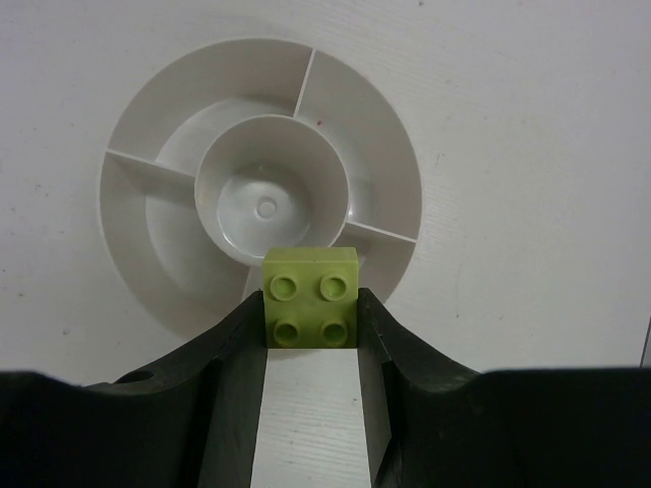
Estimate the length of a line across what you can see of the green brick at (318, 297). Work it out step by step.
True span: about 3.0 cm
Endpoints: (264, 297), (357, 297)
Span in the image = 357 - 264 = 93 px
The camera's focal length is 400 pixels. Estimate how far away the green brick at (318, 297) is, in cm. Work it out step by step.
Distance = focal length * true span / span in the image = 400 * 3.0 / 93 = 12.9 cm
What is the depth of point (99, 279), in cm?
25.6
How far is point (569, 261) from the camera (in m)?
0.323
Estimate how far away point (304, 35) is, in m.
0.278
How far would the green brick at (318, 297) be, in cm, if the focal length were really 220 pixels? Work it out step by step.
Distance = focal length * true span / span in the image = 220 * 3.0 / 93 = 7.1 cm
